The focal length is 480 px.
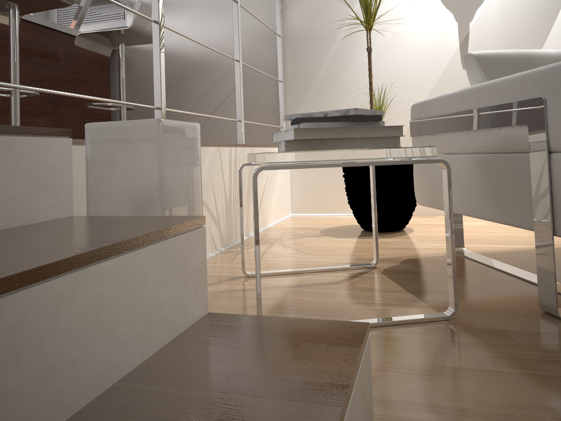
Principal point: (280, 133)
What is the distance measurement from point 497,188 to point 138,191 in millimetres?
928

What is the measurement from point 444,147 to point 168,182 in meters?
0.96

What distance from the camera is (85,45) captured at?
9.32 ft

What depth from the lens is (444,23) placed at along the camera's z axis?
286 centimetres

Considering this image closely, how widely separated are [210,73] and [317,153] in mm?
2325

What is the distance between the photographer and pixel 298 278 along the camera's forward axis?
1.52 m

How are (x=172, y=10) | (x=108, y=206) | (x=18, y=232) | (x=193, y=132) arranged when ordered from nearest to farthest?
(x=18, y=232) → (x=108, y=206) → (x=193, y=132) → (x=172, y=10)

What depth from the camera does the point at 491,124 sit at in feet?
4.26

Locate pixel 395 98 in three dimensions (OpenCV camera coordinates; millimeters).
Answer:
(703, -215, 2923)

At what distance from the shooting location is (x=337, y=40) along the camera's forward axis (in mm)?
3038

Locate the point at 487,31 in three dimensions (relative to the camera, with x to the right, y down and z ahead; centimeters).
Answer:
(120, -59, 279)

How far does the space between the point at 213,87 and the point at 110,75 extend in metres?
0.83

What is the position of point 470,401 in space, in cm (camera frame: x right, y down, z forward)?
(29, 41, 74)

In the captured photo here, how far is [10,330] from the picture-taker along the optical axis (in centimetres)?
40

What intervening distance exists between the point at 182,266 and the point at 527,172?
2.92ft

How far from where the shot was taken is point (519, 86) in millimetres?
1183

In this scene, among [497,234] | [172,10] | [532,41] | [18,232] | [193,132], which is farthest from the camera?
[172,10]

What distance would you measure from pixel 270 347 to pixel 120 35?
2.55 metres

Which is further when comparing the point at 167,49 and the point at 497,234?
the point at 167,49

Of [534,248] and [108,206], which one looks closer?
[108,206]

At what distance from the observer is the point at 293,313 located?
1184mm

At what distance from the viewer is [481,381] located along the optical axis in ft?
2.64

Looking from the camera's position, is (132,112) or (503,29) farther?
(132,112)
